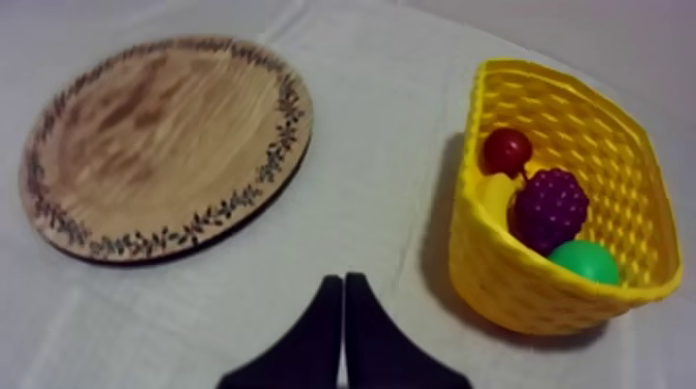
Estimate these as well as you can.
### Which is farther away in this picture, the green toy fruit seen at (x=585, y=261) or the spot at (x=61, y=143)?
the spot at (x=61, y=143)

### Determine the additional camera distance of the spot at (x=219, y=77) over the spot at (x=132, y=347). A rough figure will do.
171 millimetres

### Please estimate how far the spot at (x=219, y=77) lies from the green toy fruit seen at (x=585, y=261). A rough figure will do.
385 millimetres

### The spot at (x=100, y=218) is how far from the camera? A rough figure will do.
275 millimetres

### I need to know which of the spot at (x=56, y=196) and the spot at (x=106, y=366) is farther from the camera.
the spot at (x=56, y=196)

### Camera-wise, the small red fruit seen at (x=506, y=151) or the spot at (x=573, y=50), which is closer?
the small red fruit seen at (x=506, y=151)

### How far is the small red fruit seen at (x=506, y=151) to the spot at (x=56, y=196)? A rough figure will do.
403 millimetres

